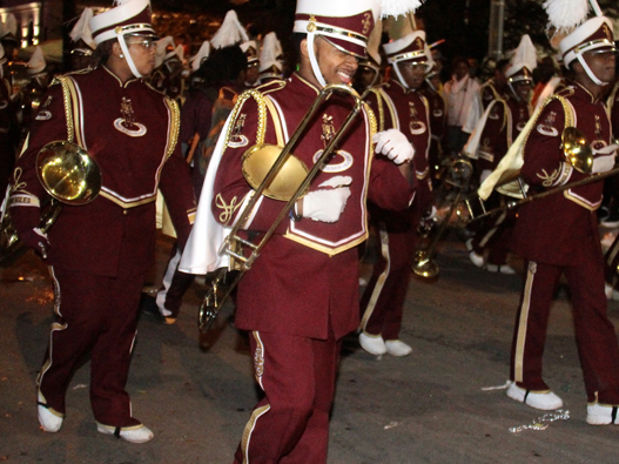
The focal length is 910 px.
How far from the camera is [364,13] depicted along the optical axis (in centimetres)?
371

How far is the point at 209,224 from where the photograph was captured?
3718 millimetres

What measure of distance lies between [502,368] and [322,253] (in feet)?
10.6

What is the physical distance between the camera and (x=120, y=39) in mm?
4777

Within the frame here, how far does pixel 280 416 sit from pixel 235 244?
70cm

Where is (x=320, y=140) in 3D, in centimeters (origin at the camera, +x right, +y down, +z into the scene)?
(4, -37, 370)

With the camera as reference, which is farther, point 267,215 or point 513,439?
point 513,439

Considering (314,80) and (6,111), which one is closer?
(314,80)

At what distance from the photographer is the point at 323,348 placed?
3786 mm

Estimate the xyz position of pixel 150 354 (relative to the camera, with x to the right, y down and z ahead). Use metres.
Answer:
(-1.14, 0.88, 6.67)

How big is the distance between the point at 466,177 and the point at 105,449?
4231 mm

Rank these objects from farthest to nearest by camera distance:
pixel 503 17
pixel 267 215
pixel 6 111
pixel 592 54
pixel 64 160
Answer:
pixel 503 17, pixel 6 111, pixel 592 54, pixel 64 160, pixel 267 215

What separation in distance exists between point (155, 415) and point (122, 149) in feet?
5.43

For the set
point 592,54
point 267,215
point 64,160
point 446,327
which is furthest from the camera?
point 446,327

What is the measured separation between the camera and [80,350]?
4.84m

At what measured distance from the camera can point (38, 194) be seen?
463 centimetres

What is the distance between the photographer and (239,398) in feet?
18.9

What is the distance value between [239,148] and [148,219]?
1.44 m

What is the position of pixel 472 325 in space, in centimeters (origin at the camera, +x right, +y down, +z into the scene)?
(139, 80, 771)

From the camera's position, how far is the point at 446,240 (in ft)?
40.9

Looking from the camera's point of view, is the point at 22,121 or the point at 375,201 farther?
the point at 22,121

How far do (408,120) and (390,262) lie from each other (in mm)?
1077

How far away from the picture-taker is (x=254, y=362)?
383cm
